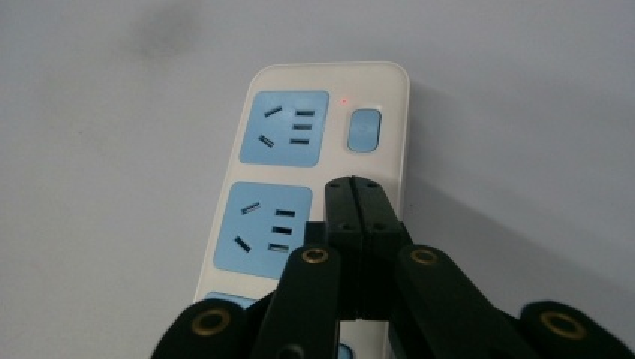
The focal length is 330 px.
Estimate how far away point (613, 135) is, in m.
0.128
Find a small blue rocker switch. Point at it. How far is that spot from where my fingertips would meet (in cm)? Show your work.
Where the fingertips would meet: pixel (342, 198), depth ≈ 11.2 cm
Small blue rocker switch: pixel (364, 129), depth ≈ 12.3 cm
Ahead = object depth - fingertip depth = 12.3 - 11.2 = 1.1 cm
Right of the fingertips ≈ 0.9 cm
Down from the fingertips ≈ -2.5 cm
Straight-line distance = √(ahead² + right² + down²) = √(1.1² + 0.9² + (-2.5)²) = 2.9 cm
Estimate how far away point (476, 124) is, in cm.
14.3
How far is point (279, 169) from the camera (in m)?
0.126
